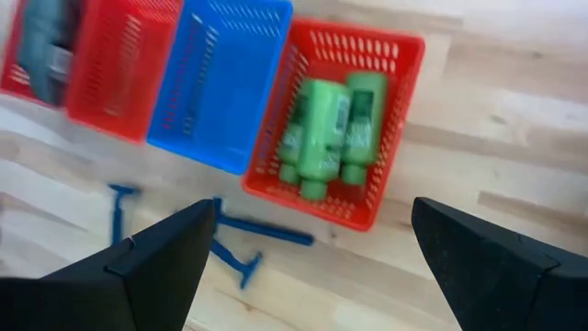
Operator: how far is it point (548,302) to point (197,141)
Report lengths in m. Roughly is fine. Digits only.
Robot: 0.31
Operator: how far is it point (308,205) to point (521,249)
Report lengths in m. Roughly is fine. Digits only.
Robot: 0.18
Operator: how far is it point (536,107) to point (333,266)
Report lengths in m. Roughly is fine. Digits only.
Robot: 0.22
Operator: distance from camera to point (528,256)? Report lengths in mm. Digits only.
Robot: 64
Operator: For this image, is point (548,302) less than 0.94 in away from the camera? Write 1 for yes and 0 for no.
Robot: 0
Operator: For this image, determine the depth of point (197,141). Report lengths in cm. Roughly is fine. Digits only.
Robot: 33
